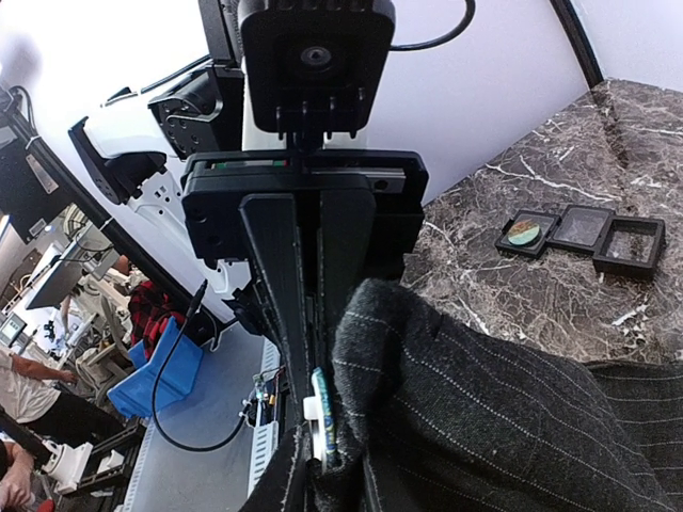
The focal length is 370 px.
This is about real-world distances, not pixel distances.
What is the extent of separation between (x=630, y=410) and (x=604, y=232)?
8.01 inches

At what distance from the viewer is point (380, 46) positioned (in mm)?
76

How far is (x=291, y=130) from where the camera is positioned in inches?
4.07

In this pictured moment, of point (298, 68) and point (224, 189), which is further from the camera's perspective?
point (224, 189)

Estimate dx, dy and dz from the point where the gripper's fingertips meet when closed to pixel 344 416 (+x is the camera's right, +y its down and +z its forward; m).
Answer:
(0.003, -0.012, -0.009)

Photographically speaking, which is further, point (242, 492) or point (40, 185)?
point (40, 185)

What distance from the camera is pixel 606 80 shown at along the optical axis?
524 millimetres

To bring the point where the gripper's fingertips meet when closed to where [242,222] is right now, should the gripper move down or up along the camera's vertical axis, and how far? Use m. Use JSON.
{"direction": "up", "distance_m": 0.064}

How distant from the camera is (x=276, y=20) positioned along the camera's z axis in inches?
2.65

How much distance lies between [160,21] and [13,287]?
3.86m

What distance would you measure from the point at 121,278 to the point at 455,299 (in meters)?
1.18

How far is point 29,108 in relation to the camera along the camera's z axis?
1.774ft

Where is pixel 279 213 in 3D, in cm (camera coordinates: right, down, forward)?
(-1.8, -1.5, 12.3)

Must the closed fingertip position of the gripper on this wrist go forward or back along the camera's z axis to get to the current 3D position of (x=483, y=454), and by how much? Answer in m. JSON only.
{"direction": "back", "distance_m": 0.021}

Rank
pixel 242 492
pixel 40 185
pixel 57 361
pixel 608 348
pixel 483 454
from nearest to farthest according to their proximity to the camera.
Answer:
pixel 483 454 < pixel 608 348 < pixel 242 492 < pixel 40 185 < pixel 57 361

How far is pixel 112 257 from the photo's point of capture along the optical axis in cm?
83.1

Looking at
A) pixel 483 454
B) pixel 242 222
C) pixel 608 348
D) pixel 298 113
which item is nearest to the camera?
pixel 483 454

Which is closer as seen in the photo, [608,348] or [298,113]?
[298,113]

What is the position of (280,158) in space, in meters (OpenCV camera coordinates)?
(-0.020, -0.039, 0.141)

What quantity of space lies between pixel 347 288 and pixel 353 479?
0.06m

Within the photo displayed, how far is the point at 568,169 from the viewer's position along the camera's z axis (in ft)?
1.49

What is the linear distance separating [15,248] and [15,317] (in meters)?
1.53

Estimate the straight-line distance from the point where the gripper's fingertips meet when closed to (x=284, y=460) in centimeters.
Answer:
2.6

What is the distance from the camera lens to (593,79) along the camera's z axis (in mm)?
556

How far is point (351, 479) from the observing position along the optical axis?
7.1 cm

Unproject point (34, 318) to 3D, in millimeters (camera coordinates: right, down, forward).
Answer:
(-2820, 588, 2644)

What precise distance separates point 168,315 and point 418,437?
2.633 feet
